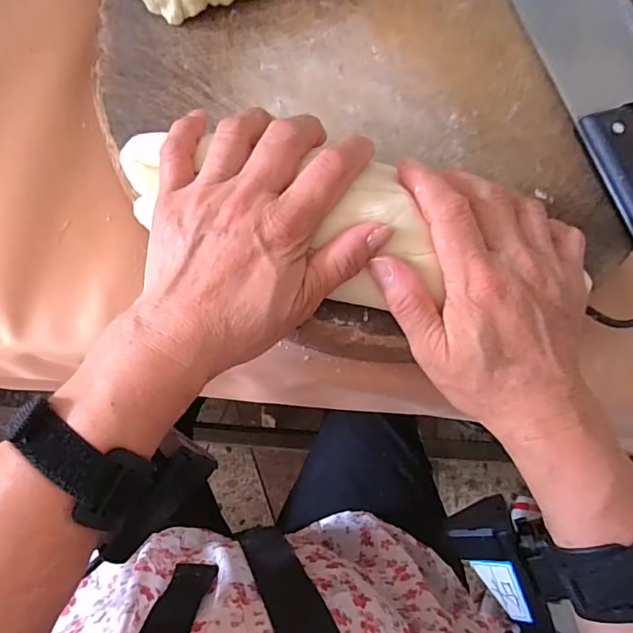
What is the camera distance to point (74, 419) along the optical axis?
0.198 meters

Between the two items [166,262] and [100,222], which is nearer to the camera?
[166,262]

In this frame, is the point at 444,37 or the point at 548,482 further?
the point at 444,37

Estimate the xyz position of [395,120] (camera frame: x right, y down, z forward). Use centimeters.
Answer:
(4.5, -11.3, 32.3)

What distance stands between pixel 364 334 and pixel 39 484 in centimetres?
17.4

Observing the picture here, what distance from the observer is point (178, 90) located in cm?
30.6

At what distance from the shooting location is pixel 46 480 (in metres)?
0.188

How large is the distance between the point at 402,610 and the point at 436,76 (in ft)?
1.142

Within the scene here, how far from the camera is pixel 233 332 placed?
0.226 metres

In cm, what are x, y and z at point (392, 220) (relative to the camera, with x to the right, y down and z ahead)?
(3.5, -4.4, 25.4)

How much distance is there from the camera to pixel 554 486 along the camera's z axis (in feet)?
0.788

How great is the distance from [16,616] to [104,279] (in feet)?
0.614

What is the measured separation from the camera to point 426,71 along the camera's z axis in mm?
341

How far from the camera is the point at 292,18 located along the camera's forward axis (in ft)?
1.101

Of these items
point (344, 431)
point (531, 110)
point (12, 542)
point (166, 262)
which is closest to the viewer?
point (12, 542)

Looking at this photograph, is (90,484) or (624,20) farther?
(624,20)

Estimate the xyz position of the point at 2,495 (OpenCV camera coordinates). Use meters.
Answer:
(-0.126, 0.072, 0.182)

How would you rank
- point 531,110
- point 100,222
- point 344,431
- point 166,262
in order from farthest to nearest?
1. point 344,431
2. point 531,110
3. point 100,222
4. point 166,262

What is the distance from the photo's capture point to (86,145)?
32.2 cm

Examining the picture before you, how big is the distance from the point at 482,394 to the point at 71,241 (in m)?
0.250

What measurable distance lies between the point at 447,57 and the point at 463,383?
0.216 meters

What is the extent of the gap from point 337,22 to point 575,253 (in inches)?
7.96

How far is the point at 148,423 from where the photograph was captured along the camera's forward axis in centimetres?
21.0
